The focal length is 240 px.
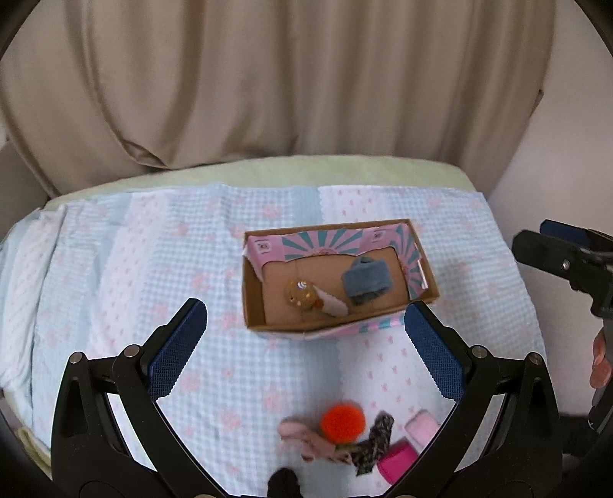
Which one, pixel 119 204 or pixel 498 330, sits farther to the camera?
pixel 119 204

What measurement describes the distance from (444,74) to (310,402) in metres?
0.871

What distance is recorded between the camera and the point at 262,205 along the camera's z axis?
546 mm

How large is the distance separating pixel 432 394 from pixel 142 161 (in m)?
0.934

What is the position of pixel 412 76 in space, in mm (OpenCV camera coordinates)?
(304, -452, 512)

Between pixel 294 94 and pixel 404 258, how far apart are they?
51.4cm

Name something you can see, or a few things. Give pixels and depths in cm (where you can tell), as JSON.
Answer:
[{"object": "open cardboard box", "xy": [253, 303], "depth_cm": 35.7}, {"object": "pink roll", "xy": [422, 425]}, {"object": "dark patterned sock", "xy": [376, 441]}, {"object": "orange pompom", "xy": [341, 421], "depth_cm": 27.6}]

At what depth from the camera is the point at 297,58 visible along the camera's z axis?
48.8cm

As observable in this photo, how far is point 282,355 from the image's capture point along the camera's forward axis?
0.363 m

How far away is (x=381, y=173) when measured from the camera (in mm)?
624

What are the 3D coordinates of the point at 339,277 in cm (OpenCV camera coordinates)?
(6.4, 8.3, 44.8)

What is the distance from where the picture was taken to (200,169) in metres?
0.622

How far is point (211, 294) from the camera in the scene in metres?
0.418

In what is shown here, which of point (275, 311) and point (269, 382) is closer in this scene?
point (269, 382)

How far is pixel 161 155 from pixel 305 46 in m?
0.508

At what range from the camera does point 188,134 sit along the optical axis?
565 mm

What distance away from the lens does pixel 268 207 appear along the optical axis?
1.776 ft

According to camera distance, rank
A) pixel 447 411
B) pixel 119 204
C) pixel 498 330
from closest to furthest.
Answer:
pixel 447 411 → pixel 498 330 → pixel 119 204
